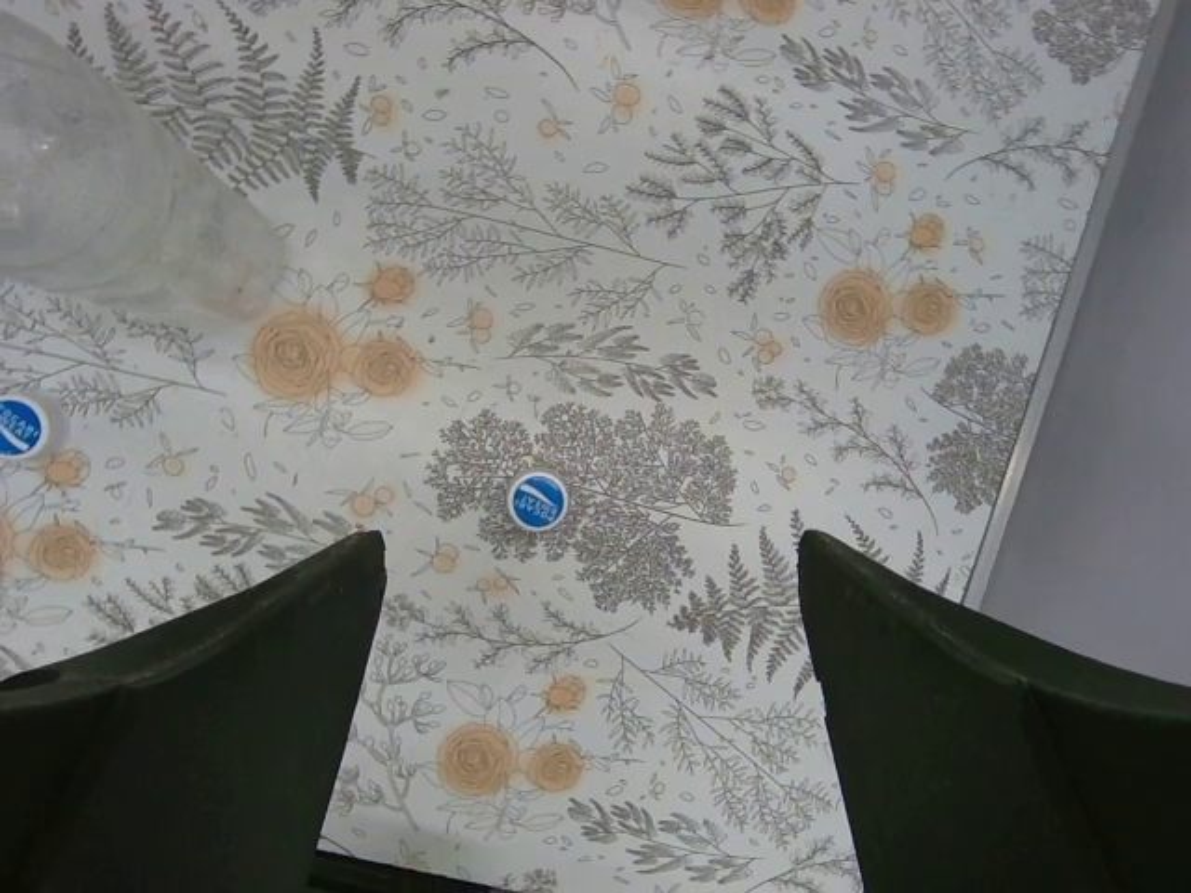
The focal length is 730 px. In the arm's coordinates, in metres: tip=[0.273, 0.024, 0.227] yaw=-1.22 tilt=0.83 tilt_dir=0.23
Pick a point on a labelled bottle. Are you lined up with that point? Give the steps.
Labelled bottle: at (118, 218)
Spot straight below the gripper: (540, 471)
Error right in the picture ~ -0.124 m
Error up in the picture ~ 0.081 m
Picture right, in the arm's axes = (cos(yaw), sin(yaw)) = (cos(-1.22), sin(-1.22)) = (0.344, -0.939)
Picture up, in the arm's axes = (-sin(yaw), cos(yaw)) = (0.939, 0.344)
Move = error right * picture right + error up * picture up = -0.124 * (0.344, -0.939) + 0.081 * (0.939, 0.344) = (0.033, 0.144) m
Goal = tip + move = (0.273, 0.024) + (0.033, 0.144) = (0.306, 0.168) m
Distance to move = sqrt(0.033**2 + 0.144**2) = 0.148 m
Lined up (within 0.02 m)? 0.148 >= 0.02, so no
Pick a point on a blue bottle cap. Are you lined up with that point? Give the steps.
Blue bottle cap: at (540, 501)
Spot straight below the gripper: (540, 471)
Error right in the picture ~ 0.001 m
Error up in the picture ~ -0.015 m
Picture right, in the arm's axes = (cos(yaw), sin(yaw)) = (cos(-1.22), sin(-1.22)) = (0.344, -0.939)
Picture up, in the arm's axes = (-sin(yaw), cos(yaw)) = (0.939, 0.344)
Move = error right * picture right + error up * picture up = 0.001 * (0.344, -0.939) + (-0.015) * (0.939, 0.344) = (-0.014, -0.006) m
Goal = tip + move = (0.273, 0.024) + (-0.014, -0.006) = (0.259, 0.018) m
Distance to move = sqrt((-0.014)**2 + (-0.006)**2) = 0.015 m
Lined up (within 0.02 m)? 0.015 < 0.02, so yes
